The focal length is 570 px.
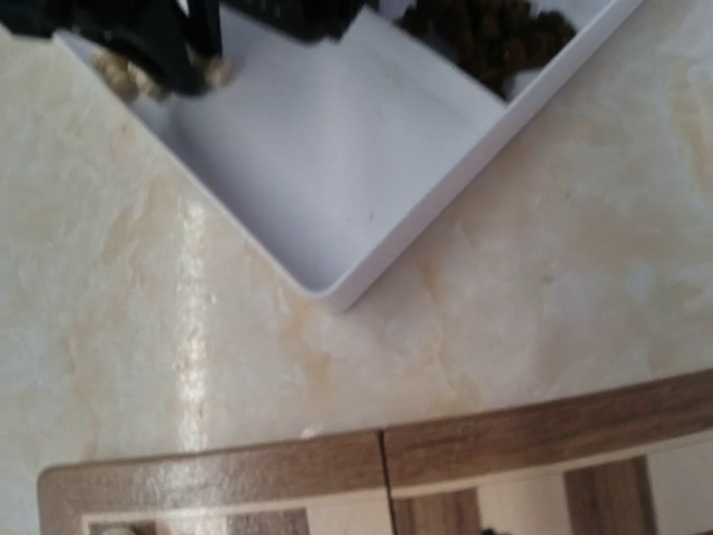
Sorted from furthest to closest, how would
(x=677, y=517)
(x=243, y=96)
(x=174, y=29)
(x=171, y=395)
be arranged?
1. (x=243, y=96)
2. (x=171, y=395)
3. (x=174, y=29)
4. (x=677, y=517)

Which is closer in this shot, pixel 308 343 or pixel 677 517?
pixel 677 517

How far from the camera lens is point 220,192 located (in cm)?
25.2

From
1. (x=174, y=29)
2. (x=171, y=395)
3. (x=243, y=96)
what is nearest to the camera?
(x=174, y=29)

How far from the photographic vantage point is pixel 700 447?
17.2 cm

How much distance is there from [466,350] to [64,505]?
0.172 meters

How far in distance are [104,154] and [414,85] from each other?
6.18 inches

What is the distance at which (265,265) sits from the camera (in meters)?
0.241

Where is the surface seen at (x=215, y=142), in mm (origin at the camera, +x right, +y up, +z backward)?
(-64, 59, -259)

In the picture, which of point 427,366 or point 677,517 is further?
point 427,366

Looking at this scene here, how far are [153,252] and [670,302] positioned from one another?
8.78 inches

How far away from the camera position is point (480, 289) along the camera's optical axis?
0.734ft

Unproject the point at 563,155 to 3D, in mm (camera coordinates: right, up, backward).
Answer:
(90, 48, -232)

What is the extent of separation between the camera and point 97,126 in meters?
0.276

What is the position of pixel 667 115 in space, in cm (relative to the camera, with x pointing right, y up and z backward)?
(14.1, 6.8, -22.9)

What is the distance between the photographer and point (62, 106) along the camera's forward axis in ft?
0.933

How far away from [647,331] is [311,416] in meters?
0.138

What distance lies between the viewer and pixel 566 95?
0.239m

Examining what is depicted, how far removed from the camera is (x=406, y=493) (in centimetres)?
18.4

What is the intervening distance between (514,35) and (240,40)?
0.438 feet

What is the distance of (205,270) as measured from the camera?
9.65 inches

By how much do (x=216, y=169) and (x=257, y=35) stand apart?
2.95 inches
